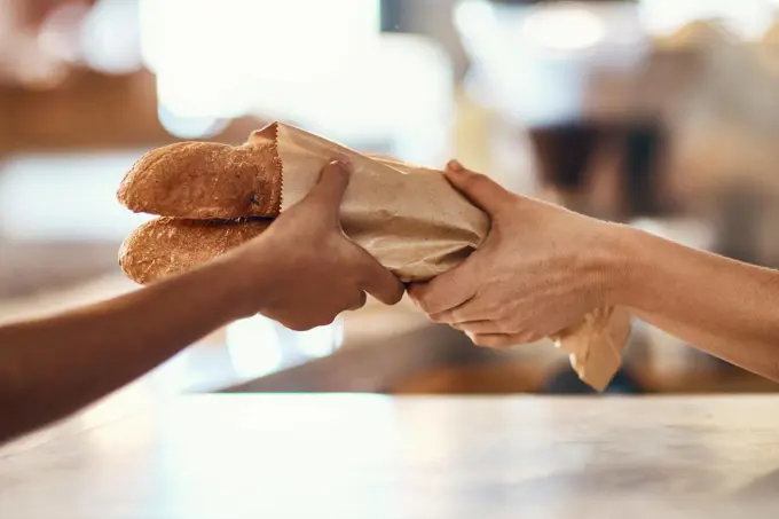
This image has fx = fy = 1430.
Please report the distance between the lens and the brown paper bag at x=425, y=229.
Maybe 100.1 centimetres.
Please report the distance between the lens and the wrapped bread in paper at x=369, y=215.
Maybe 97.0 centimetres.
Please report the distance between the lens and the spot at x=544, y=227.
Maybe 104.9 centimetres.
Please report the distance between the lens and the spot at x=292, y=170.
Maybe 94.1 centimetres.
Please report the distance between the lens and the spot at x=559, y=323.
Maybe 108.0 centimetres.
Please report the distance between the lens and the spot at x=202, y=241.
Maybe 96.0 centimetres.
